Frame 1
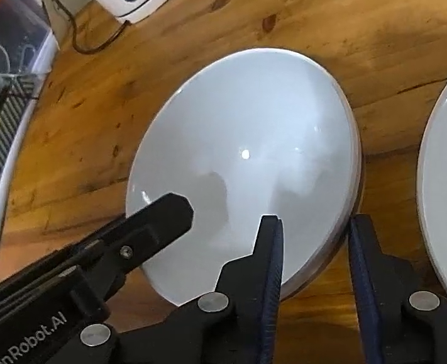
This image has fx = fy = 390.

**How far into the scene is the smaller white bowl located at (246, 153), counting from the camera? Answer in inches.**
About 7.3 inches

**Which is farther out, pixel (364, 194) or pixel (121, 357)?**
Pixel (364, 194)

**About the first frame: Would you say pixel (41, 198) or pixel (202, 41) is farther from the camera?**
Pixel (41, 198)

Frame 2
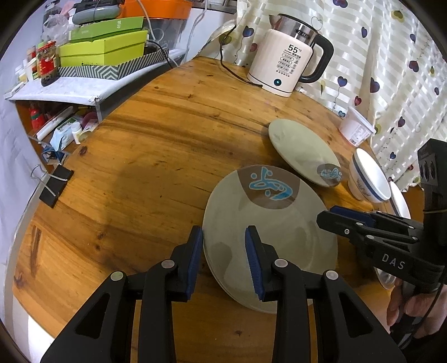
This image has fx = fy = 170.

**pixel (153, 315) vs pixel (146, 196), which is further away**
Pixel (146, 196)

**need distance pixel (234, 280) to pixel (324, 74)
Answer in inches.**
About 28.9 inches

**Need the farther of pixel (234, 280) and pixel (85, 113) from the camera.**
Pixel (85, 113)

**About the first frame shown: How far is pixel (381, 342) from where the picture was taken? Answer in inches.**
About 2.8 inches

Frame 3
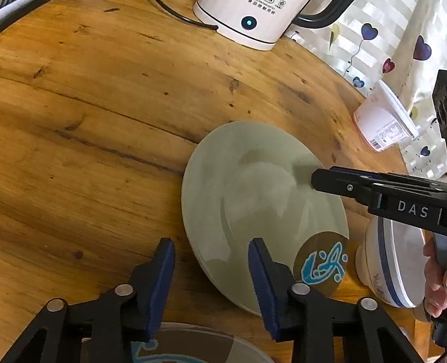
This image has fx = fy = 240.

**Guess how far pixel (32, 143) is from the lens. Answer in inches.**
About 4.4 inches

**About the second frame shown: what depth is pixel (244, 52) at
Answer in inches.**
About 18.3 inches

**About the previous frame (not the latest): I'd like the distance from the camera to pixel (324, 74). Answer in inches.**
About 18.6 inches

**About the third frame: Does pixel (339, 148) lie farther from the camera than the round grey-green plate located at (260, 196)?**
Yep

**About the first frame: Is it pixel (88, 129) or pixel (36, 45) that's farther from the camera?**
Pixel (36, 45)

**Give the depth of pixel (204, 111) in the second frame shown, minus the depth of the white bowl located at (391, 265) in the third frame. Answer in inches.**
4.7 inches

